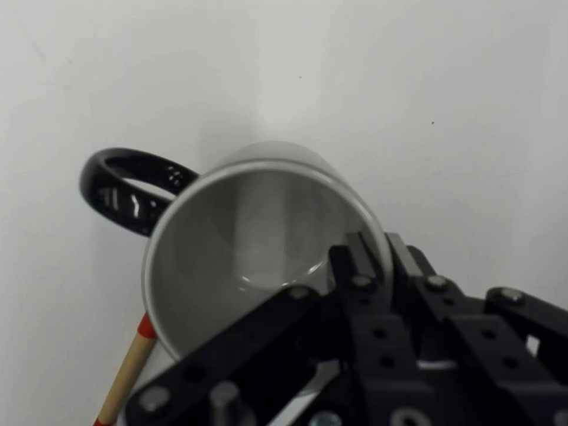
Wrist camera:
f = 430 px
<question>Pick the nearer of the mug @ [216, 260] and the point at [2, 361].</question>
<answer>I'd say the mug @ [216, 260].</answer>
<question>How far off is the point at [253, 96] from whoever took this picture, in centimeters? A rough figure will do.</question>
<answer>Roughly 30cm from the viewpoint.</answer>
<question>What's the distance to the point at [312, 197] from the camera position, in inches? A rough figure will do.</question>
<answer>Approximately 9in.</answer>
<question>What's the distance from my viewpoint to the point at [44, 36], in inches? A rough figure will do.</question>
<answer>It's 11in away.</answer>
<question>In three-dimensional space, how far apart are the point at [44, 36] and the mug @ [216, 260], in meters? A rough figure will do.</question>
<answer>Approximately 0.19m.</answer>
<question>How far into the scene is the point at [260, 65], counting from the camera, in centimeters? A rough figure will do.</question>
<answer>Maybe 30cm.</answer>
